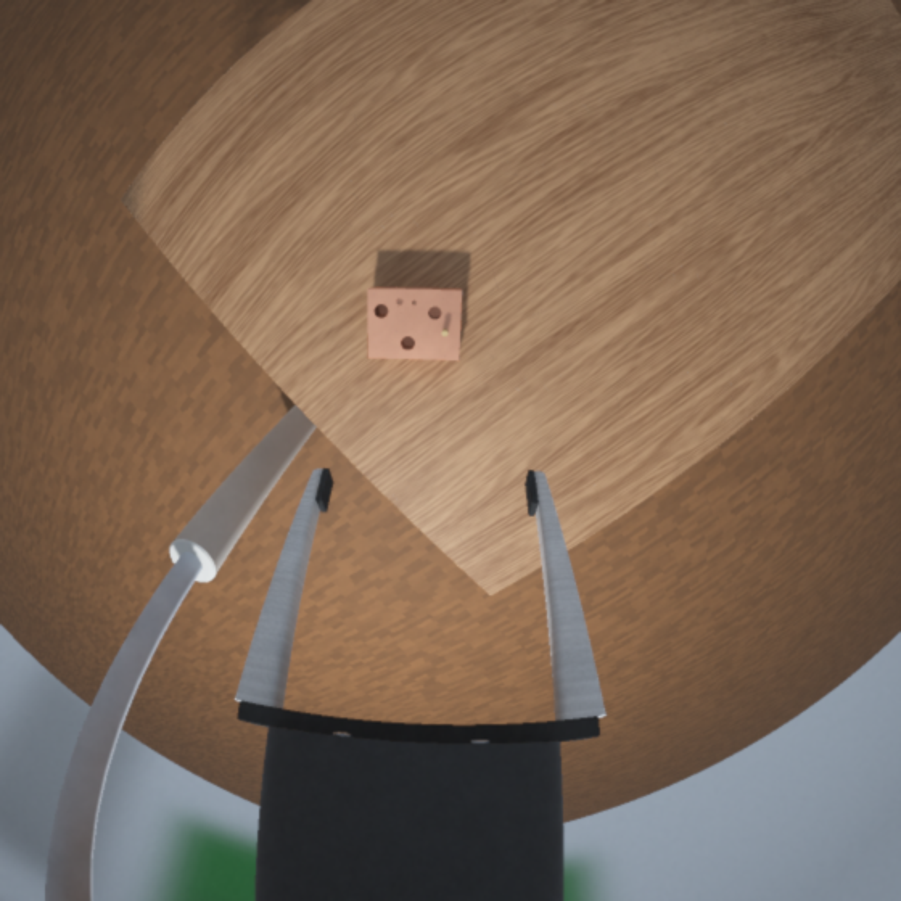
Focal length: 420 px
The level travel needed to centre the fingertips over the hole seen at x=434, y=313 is 2.6 cm.
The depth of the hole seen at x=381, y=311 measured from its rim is 2.7 cm.
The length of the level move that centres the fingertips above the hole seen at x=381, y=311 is 6.8 cm.
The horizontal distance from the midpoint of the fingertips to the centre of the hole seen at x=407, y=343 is 3.6 cm.
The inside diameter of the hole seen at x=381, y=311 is 1.5 cm.
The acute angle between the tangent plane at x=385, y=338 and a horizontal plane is 0 degrees.
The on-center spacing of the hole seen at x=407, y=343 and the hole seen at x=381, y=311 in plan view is 4.3 cm.
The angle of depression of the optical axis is 65 degrees.
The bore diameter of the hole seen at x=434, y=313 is 1.3 cm.
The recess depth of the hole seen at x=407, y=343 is 2.1 cm.
